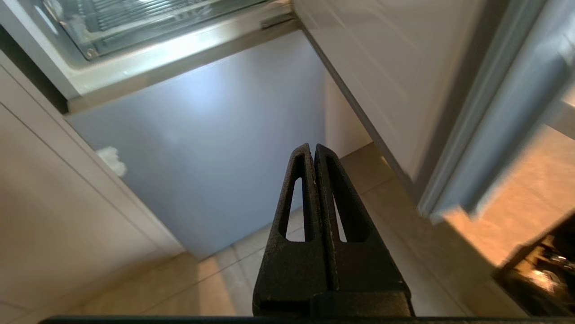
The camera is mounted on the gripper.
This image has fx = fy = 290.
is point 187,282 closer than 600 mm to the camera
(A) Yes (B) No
(B)
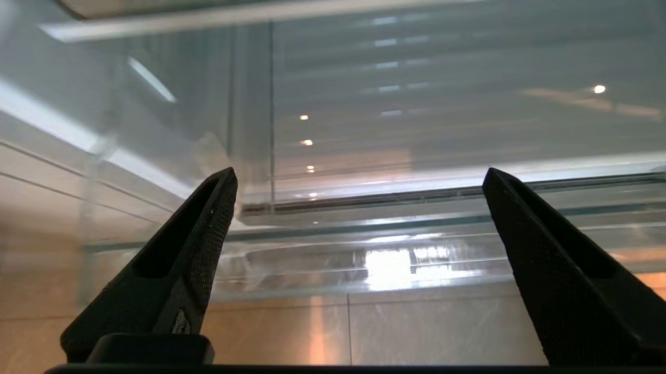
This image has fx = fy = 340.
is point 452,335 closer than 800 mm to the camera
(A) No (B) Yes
(A)
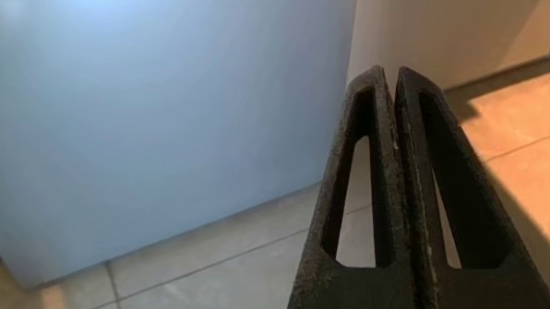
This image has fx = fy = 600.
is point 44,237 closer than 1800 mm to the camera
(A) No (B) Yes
(B)
